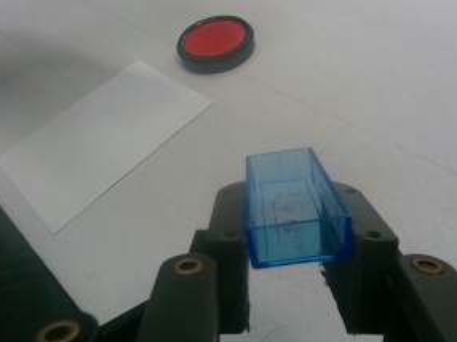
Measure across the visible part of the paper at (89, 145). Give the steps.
True span ≈ 14.6 cm
Opposite edges: (24, 198), (171, 80)
Apparent span = √((171 − 24)² + (198 − 80)²) = 189 px
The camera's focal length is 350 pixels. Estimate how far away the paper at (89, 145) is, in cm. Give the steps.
Distance from the camera = focal length × true span ÷ apparent span = 350 × 14.6 ÷ 189 = 27.0 cm
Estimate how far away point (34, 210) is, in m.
0.239
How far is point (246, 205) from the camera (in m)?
0.094
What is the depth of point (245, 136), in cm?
24.8
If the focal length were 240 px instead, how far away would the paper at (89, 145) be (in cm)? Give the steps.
Distance from the camera = focal length × true span ÷ apparent span = 240 × 14.6 ÷ 189 = 18.5 cm
